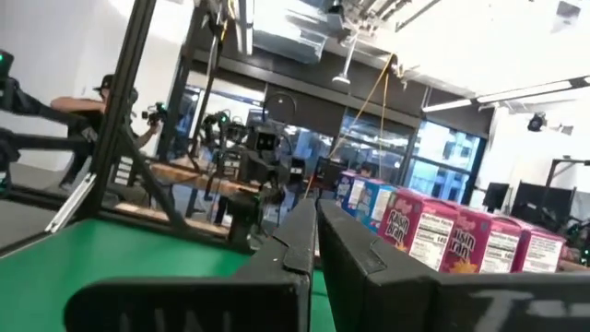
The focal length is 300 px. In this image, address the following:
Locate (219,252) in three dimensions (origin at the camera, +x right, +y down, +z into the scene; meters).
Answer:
(-0.180, 0.218, 0.737)

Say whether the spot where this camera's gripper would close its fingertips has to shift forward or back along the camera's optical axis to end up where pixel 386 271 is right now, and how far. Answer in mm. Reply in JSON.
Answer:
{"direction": "back", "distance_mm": 50}

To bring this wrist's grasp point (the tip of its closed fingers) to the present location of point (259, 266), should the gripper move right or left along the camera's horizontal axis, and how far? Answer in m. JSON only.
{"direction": "left", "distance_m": 0.017}

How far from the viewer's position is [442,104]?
4.748 metres

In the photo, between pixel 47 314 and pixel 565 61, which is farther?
pixel 565 61

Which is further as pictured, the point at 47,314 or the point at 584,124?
the point at 584,124

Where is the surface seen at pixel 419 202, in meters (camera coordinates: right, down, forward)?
(0.131, 0.040, 0.307)

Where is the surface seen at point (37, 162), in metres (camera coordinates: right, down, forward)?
(-2.858, -0.009, 3.307)

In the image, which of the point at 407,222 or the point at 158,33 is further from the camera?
the point at 158,33

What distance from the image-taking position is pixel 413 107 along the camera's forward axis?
4.752 meters

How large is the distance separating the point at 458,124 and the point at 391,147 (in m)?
1.180

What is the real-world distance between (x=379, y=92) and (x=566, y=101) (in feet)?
8.012

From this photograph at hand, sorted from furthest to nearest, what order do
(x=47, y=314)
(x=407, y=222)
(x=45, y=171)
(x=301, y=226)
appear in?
(x=45, y=171)
(x=47, y=314)
(x=407, y=222)
(x=301, y=226)

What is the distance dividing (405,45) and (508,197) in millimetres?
2456

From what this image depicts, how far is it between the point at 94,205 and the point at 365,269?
83.7 cm

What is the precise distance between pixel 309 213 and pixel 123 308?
0.063m

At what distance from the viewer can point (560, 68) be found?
3.566 m

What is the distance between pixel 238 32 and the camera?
421.3 centimetres

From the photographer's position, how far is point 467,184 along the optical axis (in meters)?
4.875

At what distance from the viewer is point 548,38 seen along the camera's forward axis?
10.839 ft

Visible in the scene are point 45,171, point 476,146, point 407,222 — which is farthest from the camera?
point 476,146

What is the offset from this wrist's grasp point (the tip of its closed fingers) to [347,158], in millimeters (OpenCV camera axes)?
(833, -105, 4559)

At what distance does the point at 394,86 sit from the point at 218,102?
2.721 m

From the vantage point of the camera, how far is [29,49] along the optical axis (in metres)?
3.201

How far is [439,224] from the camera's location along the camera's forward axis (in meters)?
0.308

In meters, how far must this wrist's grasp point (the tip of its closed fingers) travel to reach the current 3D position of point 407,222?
0.237

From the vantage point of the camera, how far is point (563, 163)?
3693 millimetres
